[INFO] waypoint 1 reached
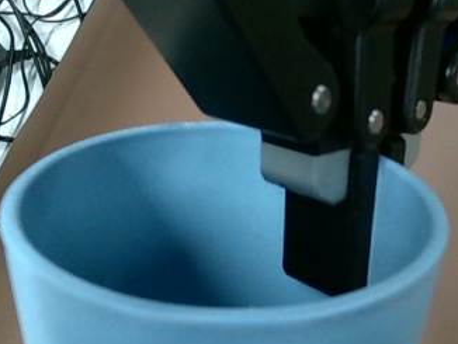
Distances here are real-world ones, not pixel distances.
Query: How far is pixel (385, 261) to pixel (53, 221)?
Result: 7.1 cm
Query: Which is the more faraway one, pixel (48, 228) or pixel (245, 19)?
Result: Pixel (48, 228)
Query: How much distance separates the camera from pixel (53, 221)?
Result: 11.2 cm
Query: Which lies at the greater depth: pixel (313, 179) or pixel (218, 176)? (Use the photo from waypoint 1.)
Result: Pixel (218, 176)
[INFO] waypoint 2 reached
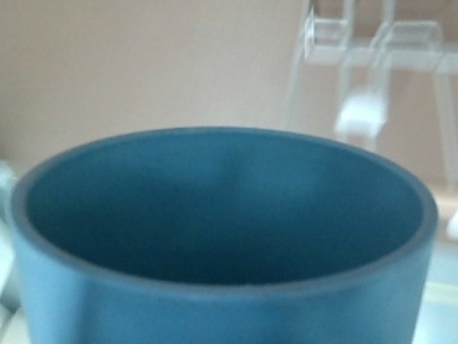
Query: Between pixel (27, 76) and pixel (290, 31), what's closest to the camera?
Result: Pixel (290, 31)
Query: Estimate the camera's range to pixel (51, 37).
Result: 46.9 cm
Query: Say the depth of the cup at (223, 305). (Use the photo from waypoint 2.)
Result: 7.4 cm
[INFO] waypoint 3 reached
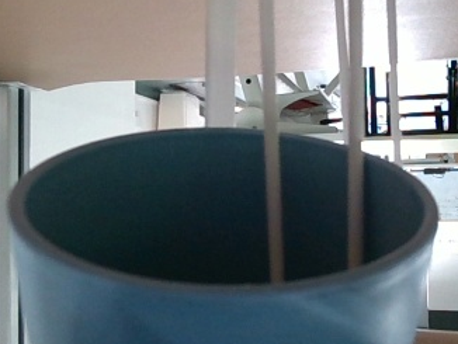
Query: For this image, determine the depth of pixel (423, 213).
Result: 9.4 cm
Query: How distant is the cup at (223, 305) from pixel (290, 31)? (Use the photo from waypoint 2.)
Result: 36.2 cm
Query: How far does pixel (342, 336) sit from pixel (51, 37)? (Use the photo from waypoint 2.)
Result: 44.4 cm
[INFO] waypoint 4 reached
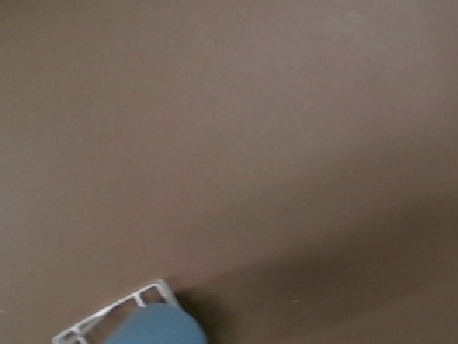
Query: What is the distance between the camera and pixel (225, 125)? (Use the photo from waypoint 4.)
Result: 48.3 cm
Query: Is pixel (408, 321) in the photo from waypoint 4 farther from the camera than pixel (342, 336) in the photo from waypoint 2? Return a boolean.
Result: True
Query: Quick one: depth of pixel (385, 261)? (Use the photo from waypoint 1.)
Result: 12.0 cm
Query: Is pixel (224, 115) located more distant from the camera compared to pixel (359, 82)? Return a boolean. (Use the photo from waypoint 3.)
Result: True
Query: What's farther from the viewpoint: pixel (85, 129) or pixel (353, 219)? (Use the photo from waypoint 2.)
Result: Pixel (85, 129)
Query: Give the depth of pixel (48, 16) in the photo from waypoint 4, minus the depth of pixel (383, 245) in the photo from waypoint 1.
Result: 38.3 cm
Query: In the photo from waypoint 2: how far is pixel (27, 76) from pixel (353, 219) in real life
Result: 46.7 cm
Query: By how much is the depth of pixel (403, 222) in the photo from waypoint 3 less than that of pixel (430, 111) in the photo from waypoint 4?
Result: 33.6 cm
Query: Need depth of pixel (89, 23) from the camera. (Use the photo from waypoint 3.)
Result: 39.7 cm
